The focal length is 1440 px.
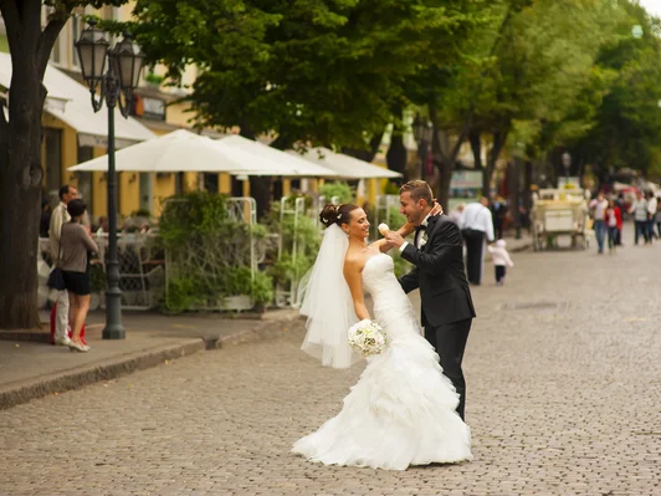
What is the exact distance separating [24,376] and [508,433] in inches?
191

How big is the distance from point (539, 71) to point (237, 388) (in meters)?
34.7

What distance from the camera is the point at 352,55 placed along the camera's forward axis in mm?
25299

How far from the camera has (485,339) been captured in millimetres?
17164

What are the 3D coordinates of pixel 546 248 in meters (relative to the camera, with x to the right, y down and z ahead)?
(7.04, 0.00, 47.06)

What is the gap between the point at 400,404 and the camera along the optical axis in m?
8.52

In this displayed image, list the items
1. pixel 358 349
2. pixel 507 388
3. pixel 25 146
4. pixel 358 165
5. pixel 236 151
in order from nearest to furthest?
pixel 358 349 < pixel 507 388 < pixel 25 146 < pixel 236 151 < pixel 358 165

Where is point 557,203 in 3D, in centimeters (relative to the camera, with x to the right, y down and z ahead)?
(725, -143, 4609)

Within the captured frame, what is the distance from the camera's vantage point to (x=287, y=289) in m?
22.2

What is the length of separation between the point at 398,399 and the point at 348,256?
956mm

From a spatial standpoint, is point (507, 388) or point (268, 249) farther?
point (268, 249)

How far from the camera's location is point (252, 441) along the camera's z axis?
959 cm

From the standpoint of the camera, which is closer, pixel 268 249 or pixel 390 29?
pixel 268 249

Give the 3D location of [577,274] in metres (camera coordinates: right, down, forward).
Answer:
(5.40, 0.57, 31.59)

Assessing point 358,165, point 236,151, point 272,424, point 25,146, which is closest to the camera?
point 272,424

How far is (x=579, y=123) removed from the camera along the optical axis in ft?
190

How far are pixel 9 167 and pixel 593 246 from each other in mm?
34947

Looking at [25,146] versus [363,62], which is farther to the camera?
[363,62]

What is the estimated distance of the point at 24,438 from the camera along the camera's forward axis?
9952 mm

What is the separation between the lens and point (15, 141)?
1623 centimetres

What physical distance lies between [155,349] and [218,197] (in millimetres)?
5663

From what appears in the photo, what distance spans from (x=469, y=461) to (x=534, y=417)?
2161mm

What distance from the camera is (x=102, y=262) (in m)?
21.0
